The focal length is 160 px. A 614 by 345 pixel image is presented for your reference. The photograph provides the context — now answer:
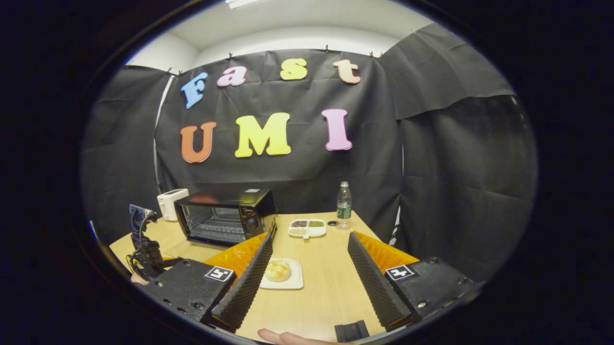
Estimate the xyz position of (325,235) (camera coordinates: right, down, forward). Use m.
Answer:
(0.068, 0.272, 0.569)

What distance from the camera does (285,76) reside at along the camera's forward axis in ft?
2.787

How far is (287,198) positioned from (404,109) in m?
1.007

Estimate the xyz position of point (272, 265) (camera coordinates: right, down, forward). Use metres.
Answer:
(-0.089, 0.254, 0.311)

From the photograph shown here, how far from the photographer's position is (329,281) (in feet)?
1.002

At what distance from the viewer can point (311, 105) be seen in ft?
2.903

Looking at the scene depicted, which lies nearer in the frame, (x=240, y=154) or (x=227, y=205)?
(x=227, y=205)

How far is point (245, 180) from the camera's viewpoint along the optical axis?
899mm

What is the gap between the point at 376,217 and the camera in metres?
0.947

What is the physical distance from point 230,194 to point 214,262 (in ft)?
1.779

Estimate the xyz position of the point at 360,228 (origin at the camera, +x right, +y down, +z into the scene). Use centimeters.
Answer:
(22.1, 25.7, 58.7)

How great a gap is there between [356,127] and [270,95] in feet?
2.002

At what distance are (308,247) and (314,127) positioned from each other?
74.7 centimetres

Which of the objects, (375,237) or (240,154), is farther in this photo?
(240,154)

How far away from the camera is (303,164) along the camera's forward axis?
35.72 inches

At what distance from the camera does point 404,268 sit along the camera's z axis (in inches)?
2.51

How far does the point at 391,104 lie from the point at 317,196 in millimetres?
908

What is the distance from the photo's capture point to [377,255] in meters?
0.097

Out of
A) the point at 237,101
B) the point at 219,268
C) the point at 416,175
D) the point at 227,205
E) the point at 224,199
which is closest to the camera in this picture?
the point at 219,268

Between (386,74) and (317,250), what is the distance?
1.379m

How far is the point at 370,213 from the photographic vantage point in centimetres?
94.5

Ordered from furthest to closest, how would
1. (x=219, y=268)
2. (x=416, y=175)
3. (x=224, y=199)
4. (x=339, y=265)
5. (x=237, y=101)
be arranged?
(x=237, y=101) > (x=416, y=175) > (x=224, y=199) > (x=339, y=265) > (x=219, y=268)

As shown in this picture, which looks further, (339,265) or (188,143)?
(188,143)
